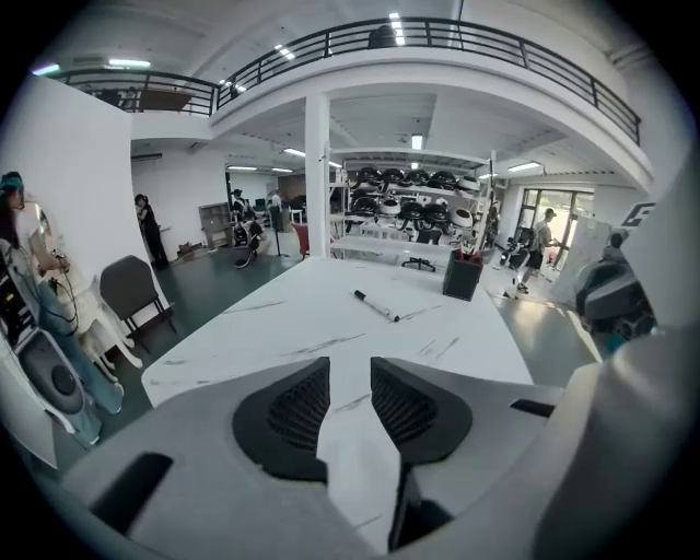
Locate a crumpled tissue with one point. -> No crumpled tissue in view, so I can't say.
How far from the camera would you say the spot at pixel column 358, row 210 is? -> 2.11 metres
Is a marker in the frame? (Y/N) -> Y
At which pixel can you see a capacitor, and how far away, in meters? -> I can't tell, because I don't see any capacitor.
